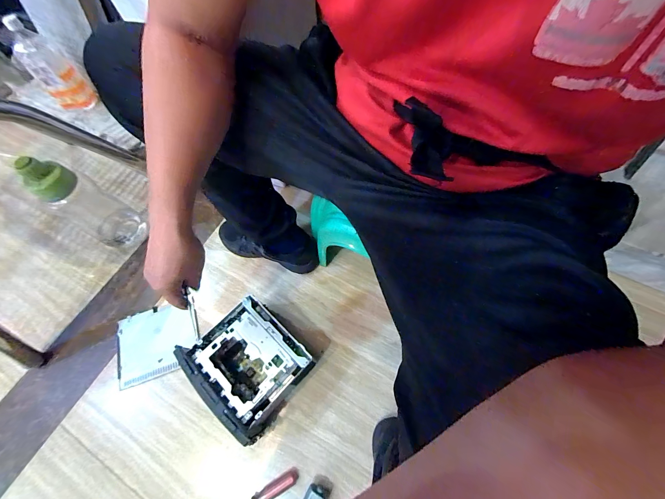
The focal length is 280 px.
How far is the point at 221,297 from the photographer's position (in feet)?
2.182

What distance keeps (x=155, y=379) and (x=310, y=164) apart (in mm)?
573

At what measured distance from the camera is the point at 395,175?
1.022 ft

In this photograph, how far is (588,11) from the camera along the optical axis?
0.400 ft

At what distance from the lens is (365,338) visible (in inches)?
24.46

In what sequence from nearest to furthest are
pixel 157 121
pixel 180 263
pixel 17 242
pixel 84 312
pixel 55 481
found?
1. pixel 157 121
2. pixel 180 263
3. pixel 55 481
4. pixel 84 312
5. pixel 17 242

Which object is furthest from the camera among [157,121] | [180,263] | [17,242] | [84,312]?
[17,242]

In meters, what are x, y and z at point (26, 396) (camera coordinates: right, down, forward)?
(-0.646, 0.311, 0.595)

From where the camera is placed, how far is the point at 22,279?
0.717 m

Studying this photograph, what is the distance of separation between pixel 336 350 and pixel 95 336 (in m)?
0.558

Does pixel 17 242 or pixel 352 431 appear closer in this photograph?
pixel 352 431

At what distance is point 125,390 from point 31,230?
1.846ft

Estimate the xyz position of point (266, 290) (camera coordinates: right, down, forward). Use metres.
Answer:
(-0.158, 0.099, 0.679)

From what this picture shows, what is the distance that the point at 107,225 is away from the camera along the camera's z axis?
0.720m

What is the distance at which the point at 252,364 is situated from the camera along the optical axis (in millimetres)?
591

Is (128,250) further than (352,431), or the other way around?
(128,250)

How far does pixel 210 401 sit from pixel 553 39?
1.905 feet

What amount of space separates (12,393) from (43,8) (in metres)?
0.988

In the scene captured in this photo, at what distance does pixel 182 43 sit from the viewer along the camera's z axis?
0.959 feet

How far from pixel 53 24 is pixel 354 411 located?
1.280 meters

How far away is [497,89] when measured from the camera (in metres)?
0.200

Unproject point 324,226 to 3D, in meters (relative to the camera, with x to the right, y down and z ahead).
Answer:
(-0.015, -0.045, 0.558)

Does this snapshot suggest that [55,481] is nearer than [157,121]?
No
